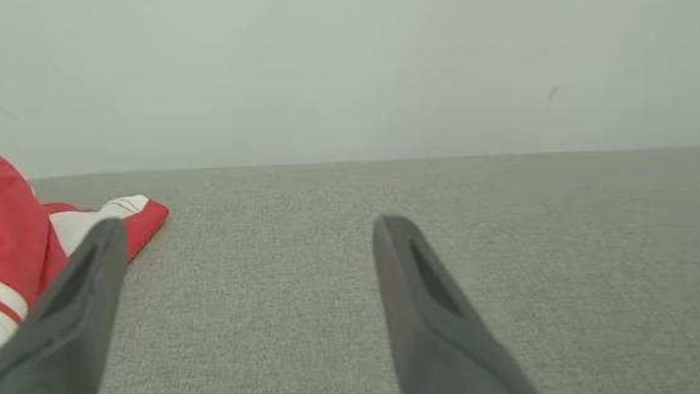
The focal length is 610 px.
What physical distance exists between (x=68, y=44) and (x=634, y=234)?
509 mm

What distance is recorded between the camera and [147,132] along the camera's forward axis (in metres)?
0.607

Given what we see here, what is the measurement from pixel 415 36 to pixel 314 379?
42.9 cm

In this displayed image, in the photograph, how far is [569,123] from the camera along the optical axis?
0.673 m

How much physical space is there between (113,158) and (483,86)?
39.4 centimetres

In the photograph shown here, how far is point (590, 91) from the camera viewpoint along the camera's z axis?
661 millimetres

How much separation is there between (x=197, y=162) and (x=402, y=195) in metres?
0.290

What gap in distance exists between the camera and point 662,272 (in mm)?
341

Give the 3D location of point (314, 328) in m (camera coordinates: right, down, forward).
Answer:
(-0.017, 0.064, 0.290)

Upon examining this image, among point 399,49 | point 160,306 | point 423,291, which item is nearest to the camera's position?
point 423,291

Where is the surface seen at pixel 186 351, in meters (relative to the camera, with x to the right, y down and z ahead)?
(-0.077, 0.074, 0.274)

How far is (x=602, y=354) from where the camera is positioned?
28.3 centimetres

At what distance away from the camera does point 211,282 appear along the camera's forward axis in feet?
1.051

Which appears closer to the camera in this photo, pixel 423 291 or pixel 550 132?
pixel 423 291

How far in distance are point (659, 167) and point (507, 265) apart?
0.666 ft

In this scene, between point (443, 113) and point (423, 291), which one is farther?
point (443, 113)

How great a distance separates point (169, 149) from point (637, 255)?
444 mm

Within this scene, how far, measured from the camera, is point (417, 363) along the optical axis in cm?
8.6

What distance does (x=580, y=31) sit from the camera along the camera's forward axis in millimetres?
634

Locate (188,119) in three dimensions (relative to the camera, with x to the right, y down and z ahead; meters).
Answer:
(-0.168, -0.081, 0.608)

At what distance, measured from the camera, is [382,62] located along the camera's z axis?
0.617m

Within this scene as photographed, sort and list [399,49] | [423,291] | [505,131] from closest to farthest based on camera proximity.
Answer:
[423,291] < [399,49] < [505,131]
